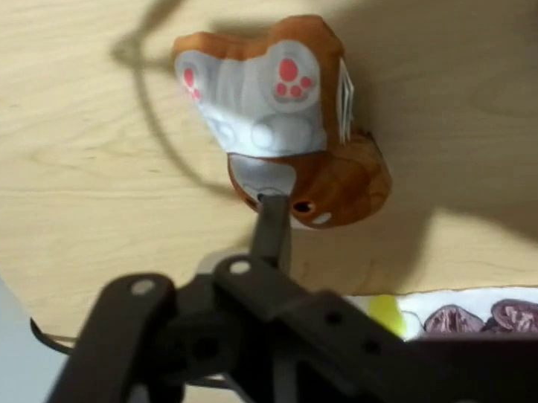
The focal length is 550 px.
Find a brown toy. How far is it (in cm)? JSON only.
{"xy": [298, 130], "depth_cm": 26.1}
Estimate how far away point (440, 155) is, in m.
0.34
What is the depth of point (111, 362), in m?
0.09
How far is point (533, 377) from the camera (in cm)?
8.7
